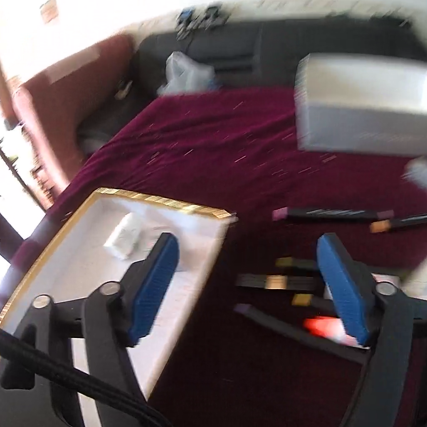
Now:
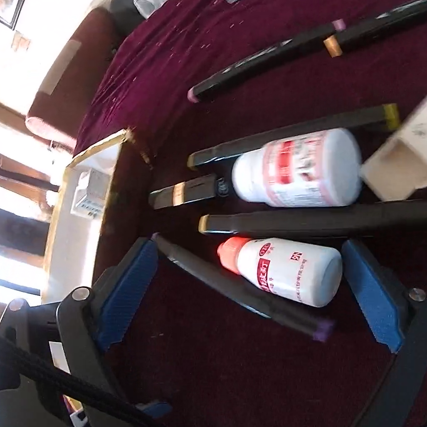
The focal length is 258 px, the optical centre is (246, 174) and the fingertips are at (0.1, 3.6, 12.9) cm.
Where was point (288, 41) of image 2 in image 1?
[356, 213]
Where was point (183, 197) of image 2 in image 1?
[282, 285]
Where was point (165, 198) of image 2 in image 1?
[257, 281]
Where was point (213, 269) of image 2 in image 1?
[303, 331]
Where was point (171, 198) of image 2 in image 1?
[263, 283]
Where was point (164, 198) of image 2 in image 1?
[255, 281]
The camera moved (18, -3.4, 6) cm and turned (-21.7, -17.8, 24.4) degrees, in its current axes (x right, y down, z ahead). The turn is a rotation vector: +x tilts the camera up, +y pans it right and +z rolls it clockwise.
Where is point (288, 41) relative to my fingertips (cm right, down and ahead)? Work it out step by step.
Match in image 1: (356, 213)
Lens distortion: too large to triangulate
Estimated depth ≈ 17.4 cm
Right of the camera ≈ 3.1 cm
Down from the camera ≈ -10.0 cm
From the fingertips = (right, down, depth) - fingertips = (3.1, -10.0, 17.4) - (0.1, 3.6, 12.9) = (3.0, -13.6, 4.5) cm
Between the fingers? no
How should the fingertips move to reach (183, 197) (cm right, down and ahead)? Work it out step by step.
Match in image 1: (282, 285)
Lens distortion: significant, but it mostly cancels in the depth
With the camera's turn undone = (282, 285) rotated by (21.7, 17.8, -24.4) degrees = (388, 147)
Shift in x = 388 - 183 = 205 px
Pixels from centre = 388 - 246 = 142 px
Depth = (focal length × move right - pixels from centre × move ahead) / shift = (258 × 18 - 142 × 6) / 205 = (4644 - 852) / 205 = 3792 / 205 = 18.5 cm
Right of the camera ≈ -4.7 cm
Down from the camera ≈ 1.7 cm
From the fingertips = (right, down, depth) - fingertips = (-4.7, 1.7, 18.5) - (0.1, 3.6, 12.9) = (-4.8, -1.9, 5.6) cm
Between the fingers? no
